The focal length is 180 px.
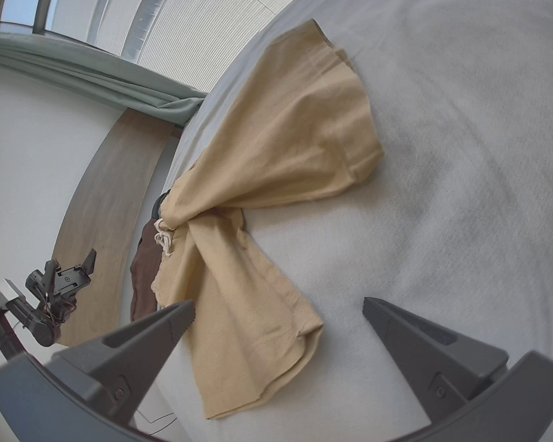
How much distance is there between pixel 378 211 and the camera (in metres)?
0.086

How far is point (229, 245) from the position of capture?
0.166 meters

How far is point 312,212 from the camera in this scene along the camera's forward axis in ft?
0.392

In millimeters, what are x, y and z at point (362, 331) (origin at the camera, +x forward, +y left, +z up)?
(76, -41, -53)

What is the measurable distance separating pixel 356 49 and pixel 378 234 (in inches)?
6.53

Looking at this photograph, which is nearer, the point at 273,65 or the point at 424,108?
the point at 424,108

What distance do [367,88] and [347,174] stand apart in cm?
7.3

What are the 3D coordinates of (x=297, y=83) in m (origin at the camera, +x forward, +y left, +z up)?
(0.146, -0.020, 0.130)

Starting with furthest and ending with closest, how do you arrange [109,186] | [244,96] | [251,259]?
[109,186], [244,96], [251,259]

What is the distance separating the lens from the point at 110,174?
2.638ft

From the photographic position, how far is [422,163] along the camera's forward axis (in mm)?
72

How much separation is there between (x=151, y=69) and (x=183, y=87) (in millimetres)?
253

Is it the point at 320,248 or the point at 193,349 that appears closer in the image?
the point at 320,248

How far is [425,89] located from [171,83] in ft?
4.449

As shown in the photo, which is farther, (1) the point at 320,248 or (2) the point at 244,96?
(2) the point at 244,96

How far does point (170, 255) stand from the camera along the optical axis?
1.107 ft

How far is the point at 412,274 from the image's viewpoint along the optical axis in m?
0.066

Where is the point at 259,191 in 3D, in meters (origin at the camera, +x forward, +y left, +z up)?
(0.147, 0.014, 0.024)

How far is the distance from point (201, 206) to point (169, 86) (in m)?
1.242

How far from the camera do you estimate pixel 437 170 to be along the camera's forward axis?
6.6 centimetres

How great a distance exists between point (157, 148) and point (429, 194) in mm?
1387

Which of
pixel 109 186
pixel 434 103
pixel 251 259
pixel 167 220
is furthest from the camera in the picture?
pixel 109 186

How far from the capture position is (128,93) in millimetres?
806
